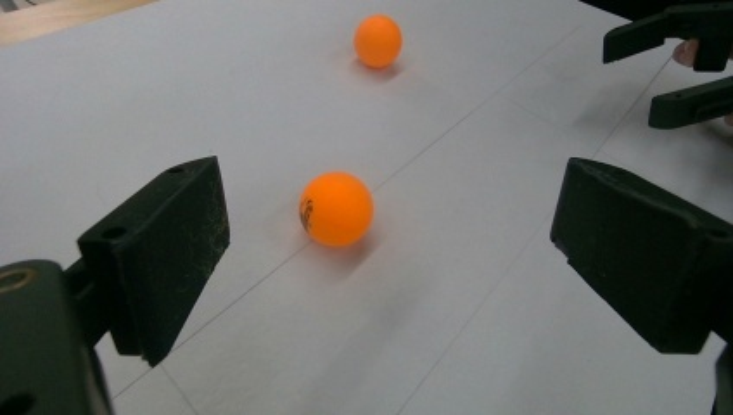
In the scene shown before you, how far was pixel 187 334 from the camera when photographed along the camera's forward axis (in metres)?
0.175

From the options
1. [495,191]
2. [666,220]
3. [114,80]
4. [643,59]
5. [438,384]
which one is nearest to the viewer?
[666,220]

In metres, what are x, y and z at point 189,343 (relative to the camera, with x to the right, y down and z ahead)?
(-0.082, 0.063, 0.172)

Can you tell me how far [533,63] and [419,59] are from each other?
11.3 centimetres

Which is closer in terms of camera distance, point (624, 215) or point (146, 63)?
point (624, 215)

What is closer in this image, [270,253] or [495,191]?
[270,253]

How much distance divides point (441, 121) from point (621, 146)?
145mm

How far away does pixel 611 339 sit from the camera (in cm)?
19.5

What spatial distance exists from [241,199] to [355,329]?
10.3 centimetres

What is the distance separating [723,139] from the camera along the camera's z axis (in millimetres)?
313

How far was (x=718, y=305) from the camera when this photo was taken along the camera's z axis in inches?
2.47

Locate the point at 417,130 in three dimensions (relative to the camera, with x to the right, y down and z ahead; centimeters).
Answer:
(3.8, -5.8, 27.9)

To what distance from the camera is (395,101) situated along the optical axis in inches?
11.74

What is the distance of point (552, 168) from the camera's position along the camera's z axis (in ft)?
0.889

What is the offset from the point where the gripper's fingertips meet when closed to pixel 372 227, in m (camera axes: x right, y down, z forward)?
(-0.001, 0.016, 0.115)

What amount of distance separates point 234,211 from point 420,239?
0.110 m

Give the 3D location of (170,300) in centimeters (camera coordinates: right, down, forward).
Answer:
(-3.8, 1.8, 7.2)

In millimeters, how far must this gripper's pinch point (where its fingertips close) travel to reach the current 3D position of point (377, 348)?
102

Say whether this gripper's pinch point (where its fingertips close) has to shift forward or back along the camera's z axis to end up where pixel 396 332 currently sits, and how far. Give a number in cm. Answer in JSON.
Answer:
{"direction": "forward", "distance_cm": 7.8}

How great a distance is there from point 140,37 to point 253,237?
235 millimetres

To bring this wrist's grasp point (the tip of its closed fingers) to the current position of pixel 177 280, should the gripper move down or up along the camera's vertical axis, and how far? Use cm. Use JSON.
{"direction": "down", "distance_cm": 1.9}

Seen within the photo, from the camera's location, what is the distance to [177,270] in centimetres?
7.4

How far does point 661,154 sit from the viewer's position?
0.293 m

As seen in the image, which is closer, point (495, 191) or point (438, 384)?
point (438, 384)

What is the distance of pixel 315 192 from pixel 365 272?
2.06 inches

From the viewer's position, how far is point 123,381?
160 mm

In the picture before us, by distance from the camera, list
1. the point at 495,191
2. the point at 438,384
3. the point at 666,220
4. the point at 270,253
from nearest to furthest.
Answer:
1. the point at 666,220
2. the point at 438,384
3. the point at 270,253
4. the point at 495,191
